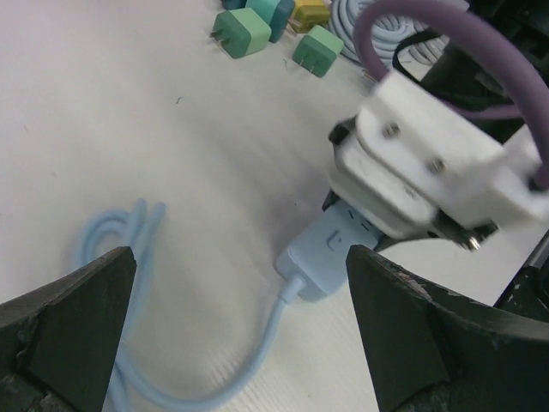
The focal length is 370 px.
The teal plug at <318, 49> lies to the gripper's right.
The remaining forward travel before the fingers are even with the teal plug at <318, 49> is 0.288 m.
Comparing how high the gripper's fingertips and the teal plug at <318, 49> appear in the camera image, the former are lower.
